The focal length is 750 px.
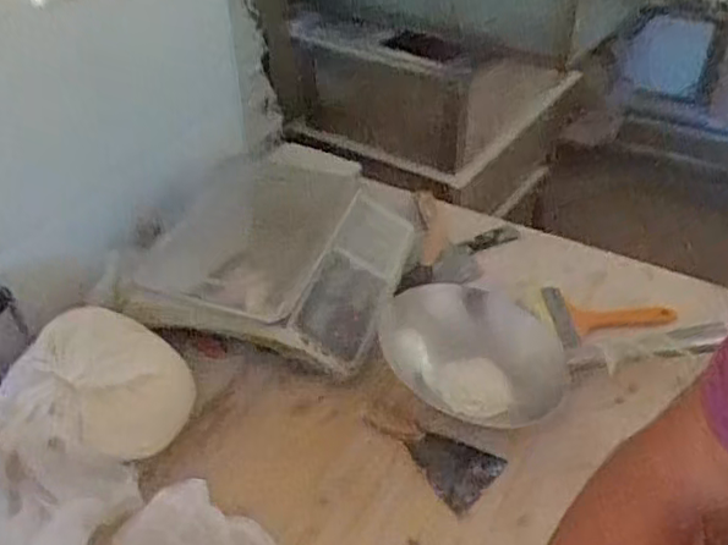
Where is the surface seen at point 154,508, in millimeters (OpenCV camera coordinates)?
(-218, 247, 782)

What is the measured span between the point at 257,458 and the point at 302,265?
0.409 metres

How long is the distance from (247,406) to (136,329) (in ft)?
0.559

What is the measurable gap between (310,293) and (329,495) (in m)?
0.275

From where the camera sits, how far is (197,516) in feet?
2.575

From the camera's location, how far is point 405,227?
1144 mm

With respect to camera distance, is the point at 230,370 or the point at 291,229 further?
the point at 291,229

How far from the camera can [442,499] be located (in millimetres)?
848

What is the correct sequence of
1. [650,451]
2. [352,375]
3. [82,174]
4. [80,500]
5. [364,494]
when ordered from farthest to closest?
[82,174]
[352,375]
[364,494]
[80,500]
[650,451]

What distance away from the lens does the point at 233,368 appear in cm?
93.5

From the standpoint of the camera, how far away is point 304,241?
3.843 ft

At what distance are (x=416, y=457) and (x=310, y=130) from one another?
1.077m

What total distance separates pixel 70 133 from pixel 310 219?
14.27 inches

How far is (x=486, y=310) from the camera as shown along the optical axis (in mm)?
983

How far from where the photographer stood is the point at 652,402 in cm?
91.9

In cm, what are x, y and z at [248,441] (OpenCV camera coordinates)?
(-13.3, 19.6, 87.0)

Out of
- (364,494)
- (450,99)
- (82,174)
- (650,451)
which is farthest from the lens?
(450,99)

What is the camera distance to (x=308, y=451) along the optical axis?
87.5cm

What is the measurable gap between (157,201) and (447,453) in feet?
1.933

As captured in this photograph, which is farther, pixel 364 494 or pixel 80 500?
pixel 364 494

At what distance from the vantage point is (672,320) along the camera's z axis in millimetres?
990

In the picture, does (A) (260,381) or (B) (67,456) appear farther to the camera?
(A) (260,381)

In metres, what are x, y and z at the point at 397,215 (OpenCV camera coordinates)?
(0.050, -0.087, 1.158)
